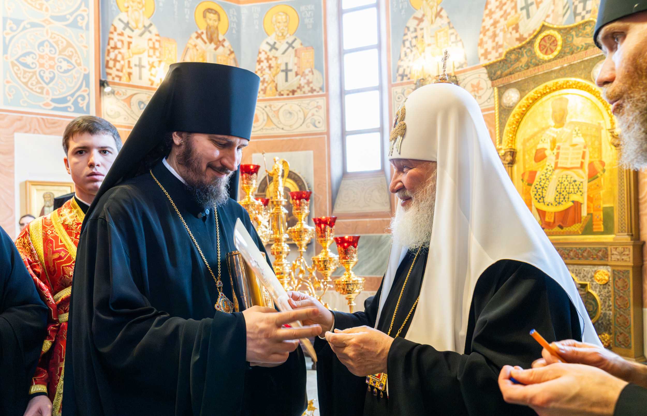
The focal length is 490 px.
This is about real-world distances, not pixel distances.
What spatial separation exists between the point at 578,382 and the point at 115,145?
251cm

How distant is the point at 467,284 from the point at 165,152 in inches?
61.1

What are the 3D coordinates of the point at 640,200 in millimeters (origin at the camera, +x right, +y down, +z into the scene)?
(3785, -86, 5898)

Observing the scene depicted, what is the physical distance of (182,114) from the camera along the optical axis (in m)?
2.35

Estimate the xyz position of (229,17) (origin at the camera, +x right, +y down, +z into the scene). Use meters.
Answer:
(-2.01, -4.05, 10.53)

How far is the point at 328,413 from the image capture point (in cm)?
222

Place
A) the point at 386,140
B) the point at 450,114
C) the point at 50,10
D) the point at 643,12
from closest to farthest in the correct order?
the point at 643,12
the point at 450,114
the point at 50,10
the point at 386,140

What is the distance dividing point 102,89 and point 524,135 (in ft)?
23.6

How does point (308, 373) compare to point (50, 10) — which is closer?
point (308, 373)

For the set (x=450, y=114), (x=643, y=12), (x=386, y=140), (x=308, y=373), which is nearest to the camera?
(x=643, y=12)

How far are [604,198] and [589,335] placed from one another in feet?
17.0

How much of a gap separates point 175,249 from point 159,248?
0.07 metres

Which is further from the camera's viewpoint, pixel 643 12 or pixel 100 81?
pixel 100 81

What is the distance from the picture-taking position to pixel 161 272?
2088 mm

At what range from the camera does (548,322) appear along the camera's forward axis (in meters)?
1.58

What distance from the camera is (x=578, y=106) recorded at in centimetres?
651

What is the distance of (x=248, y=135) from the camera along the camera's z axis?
8.29ft

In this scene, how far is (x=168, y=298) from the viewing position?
2.07 m

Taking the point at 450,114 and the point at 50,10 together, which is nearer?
the point at 450,114

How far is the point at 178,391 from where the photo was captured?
178cm

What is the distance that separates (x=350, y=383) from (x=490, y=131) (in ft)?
21.3

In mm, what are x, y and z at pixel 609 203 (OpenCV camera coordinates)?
(3580, -58, 6195)

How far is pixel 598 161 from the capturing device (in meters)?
6.29
